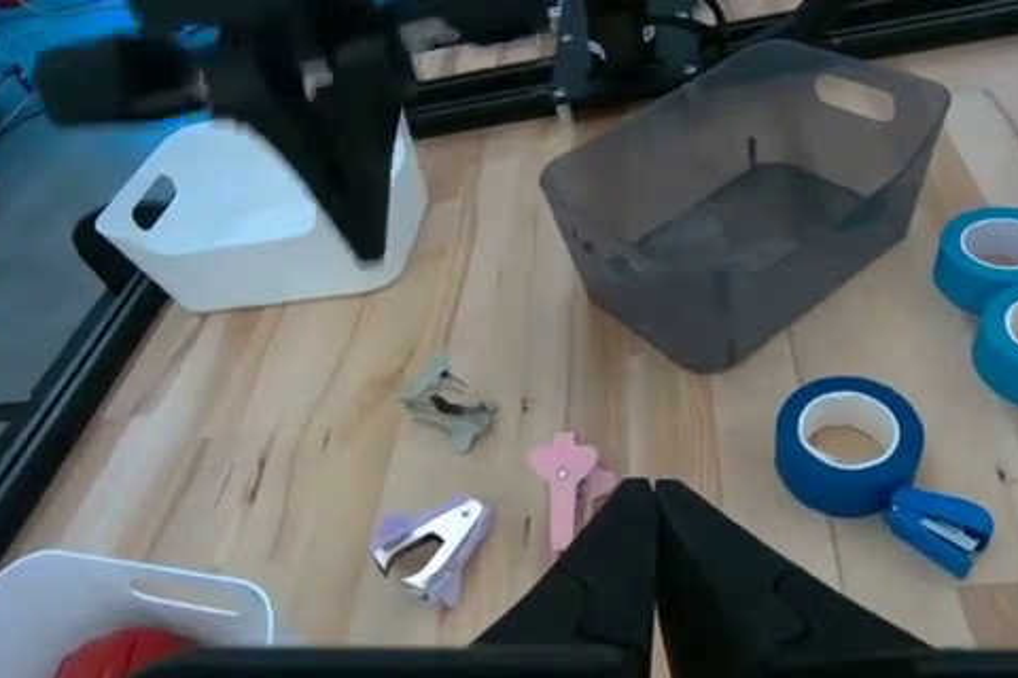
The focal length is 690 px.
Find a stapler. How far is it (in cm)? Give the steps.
Position in the image: (938, 522)
Edge pixels: (919, 552), (955, 497)
Apparent span = √((955 - 919)² + (552 - 497)²) = 66 px
Actual span ≈ 2.7 cm
Depth = focal length · actual span / apparent span = 690 · 2.7 / 66 = 28.2 cm
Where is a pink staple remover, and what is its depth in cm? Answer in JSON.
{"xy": [560, 458], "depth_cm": 30.6}
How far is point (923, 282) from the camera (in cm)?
38.2
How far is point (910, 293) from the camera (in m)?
0.38
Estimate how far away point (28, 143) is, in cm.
324.0
